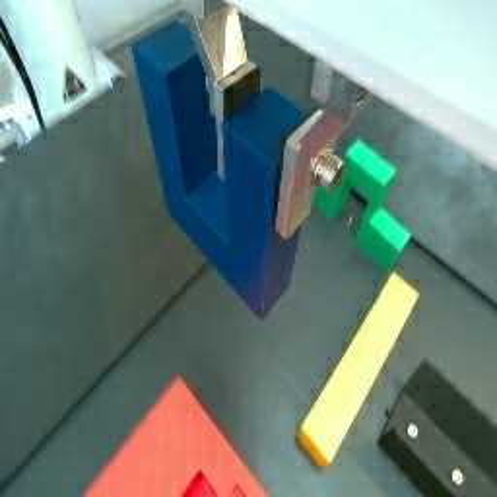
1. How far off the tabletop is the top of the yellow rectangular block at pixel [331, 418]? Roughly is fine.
It reaches 37 mm.
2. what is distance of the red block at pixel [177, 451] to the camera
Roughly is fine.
About 285 mm.
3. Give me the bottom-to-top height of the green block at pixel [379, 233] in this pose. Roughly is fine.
It's 50 mm tall.
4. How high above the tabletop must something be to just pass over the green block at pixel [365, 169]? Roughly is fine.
Its top is 101 mm up.
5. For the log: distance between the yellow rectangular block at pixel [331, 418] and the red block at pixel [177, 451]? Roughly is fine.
Looks like 158 mm.
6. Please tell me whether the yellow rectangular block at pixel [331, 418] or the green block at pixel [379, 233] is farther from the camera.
The green block, by depth.
